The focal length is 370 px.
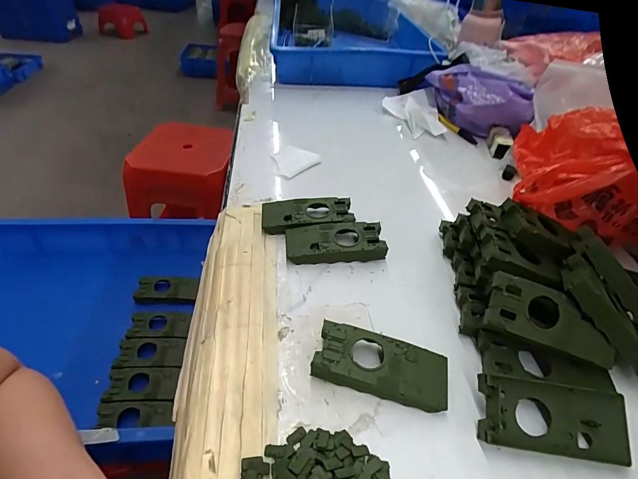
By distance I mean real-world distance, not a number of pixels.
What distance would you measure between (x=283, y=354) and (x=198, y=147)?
83.8 cm

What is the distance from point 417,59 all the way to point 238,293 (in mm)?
617

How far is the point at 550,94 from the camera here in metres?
0.50

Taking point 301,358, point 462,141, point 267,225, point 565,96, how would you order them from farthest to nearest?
1. point 462,141
2. point 565,96
3. point 267,225
4. point 301,358

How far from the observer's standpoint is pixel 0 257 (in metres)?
0.63

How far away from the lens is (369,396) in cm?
28.4

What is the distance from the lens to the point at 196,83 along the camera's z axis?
237.4 centimetres

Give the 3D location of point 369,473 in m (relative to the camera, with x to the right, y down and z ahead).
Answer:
(0.033, 0.154, 0.240)

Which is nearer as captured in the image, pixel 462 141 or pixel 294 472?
pixel 294 472

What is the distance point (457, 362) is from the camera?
0.31 meters

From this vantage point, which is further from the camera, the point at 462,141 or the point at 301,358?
the point at 462,141

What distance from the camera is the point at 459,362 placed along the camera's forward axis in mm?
309

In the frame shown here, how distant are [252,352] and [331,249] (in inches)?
5.29

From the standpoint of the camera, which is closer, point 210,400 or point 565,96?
point 210,400

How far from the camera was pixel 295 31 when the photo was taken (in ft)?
3.00

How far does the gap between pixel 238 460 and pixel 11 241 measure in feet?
2.08

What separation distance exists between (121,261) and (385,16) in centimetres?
100.2

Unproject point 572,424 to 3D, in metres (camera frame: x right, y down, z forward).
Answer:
(0.186, 0.135, 0.268)

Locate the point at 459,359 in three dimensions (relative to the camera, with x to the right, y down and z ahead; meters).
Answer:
(0.120, 0.102, 0.312)

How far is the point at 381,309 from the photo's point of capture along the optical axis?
34.8 centimetres

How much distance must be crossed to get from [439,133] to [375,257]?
333 mm

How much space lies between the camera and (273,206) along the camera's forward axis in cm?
43.5

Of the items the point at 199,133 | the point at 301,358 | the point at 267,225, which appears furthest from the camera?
the point at 199,133
